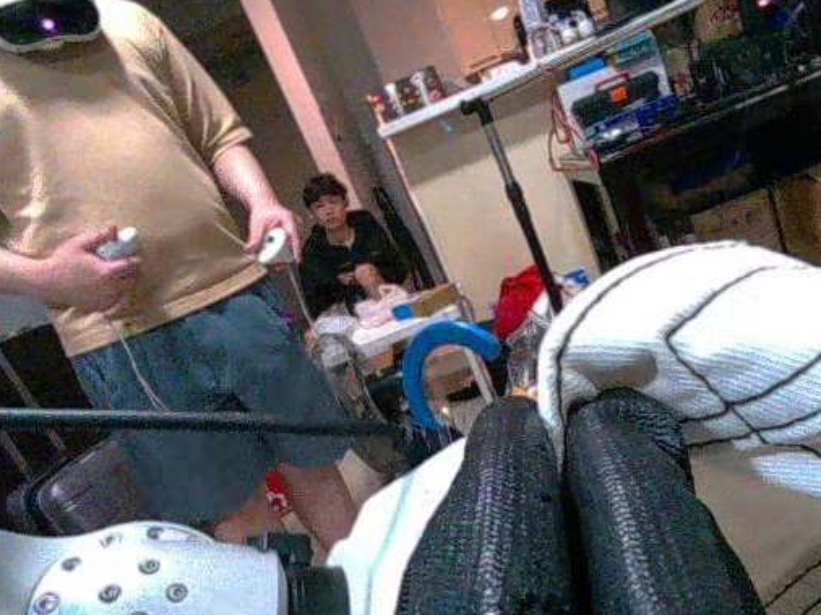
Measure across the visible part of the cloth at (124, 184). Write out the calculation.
Actual span ≈ 42.9 cm
Edge pixels: (71, 46), (176, 319)
Span in pixels = √((176 − 71)² + (319 − 46)²) = 292 px
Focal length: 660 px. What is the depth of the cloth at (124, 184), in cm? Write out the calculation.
Depth = focal length × actual span ÷ span in pixels = 660 × 42.9 ÷ 292 = 97.0 cm
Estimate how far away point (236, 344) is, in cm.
106.1
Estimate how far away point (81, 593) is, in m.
0.18
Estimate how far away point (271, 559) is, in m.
0.22
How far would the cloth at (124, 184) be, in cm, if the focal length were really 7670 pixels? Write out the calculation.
Depth = focal length × actual span ÷ span in pixels = 7670 × 42.9 ÷ 292 = 1126.9 cm
